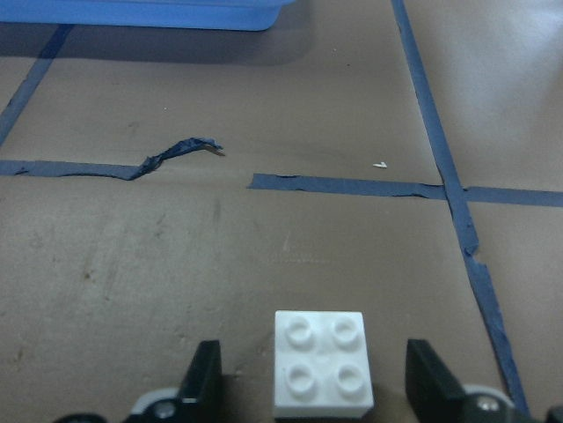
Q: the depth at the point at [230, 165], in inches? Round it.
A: It's 8 in away.
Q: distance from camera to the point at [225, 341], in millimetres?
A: 159 mm.
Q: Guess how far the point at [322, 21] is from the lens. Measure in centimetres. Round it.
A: Estimated at 30 cm.
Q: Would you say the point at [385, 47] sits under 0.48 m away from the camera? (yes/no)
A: yes
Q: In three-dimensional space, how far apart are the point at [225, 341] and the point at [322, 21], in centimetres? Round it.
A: Around 25 cm, point to point.
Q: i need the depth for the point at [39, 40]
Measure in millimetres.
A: Looks like 266 mm.
